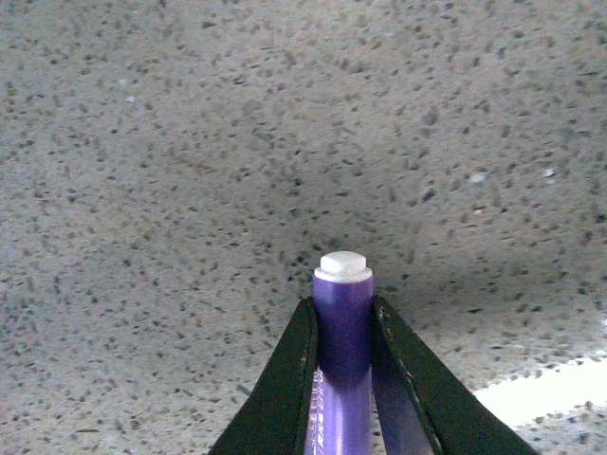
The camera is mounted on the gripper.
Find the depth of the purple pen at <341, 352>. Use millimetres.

Approx. 92 mm.

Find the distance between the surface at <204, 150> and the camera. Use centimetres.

Approx. 10.6 cm.

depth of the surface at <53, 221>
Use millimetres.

Approx. 115 mm.

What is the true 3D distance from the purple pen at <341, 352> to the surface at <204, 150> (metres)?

Approx. 0.065 m.

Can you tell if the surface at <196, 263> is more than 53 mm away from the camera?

Yes.

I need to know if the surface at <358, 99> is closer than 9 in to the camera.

Yes.

